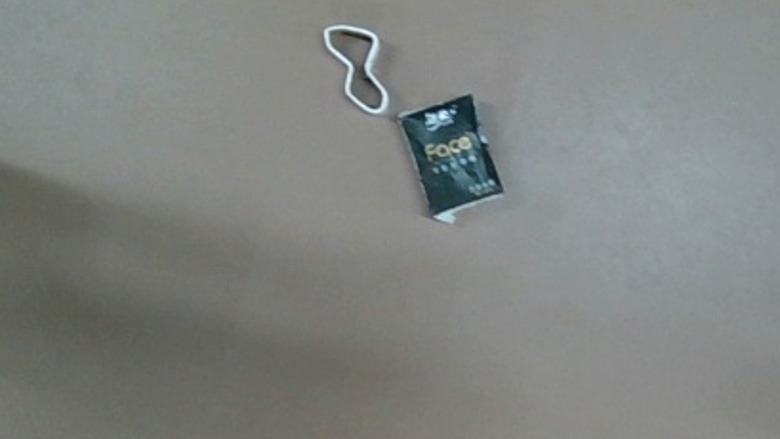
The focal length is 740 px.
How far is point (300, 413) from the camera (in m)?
0.566
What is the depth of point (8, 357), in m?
0.557
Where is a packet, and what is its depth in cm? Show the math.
Location: (449, 159)
Edges: (434, 106), (467, 205)
Apparent size = sqrt((467 - 434)^2 + (205 - 106)^2) = 104 px
Real size: about 7.1 cm
Depth = focal length * real size / apparent size = 740 * 7.1 / 104 = 50.5 cm
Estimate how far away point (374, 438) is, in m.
0.570
